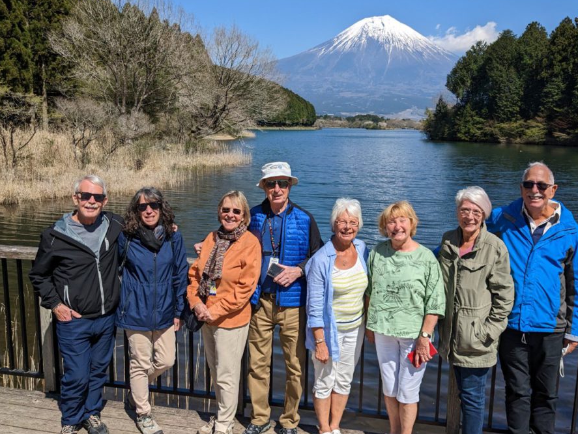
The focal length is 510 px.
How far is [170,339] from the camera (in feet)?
11.6

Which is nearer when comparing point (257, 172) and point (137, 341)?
point (137, 341)

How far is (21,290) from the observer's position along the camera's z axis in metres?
4.08

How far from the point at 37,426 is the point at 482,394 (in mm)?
3007

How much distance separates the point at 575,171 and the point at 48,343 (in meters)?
33.8

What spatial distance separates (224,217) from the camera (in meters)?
3.33

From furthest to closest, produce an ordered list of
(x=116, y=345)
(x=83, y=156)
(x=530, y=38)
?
(x=530, y=38) → (x=83, y=156) → (x=116, y=345)

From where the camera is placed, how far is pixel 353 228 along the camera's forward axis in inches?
127

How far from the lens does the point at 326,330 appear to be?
326 centimetres

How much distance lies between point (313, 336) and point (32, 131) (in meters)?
22.2

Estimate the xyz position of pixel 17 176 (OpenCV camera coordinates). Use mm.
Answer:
(-9378, -1403, 17758)

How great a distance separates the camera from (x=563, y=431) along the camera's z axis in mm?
5236

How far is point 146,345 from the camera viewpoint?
3.49 m

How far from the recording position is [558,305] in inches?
120

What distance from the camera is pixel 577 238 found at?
3.05 metres

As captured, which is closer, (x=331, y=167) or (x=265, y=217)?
(x=265, y=217)

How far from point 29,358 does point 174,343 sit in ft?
13.0

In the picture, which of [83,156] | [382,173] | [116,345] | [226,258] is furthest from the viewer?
[382,173]

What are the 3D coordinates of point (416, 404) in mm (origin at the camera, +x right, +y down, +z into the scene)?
(821, 1205, 3232)

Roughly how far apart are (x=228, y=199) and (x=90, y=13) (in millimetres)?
27586

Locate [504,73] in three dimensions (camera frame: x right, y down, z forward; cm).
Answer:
(2989, -1988, 6999)

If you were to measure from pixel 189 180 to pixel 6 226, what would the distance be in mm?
11228
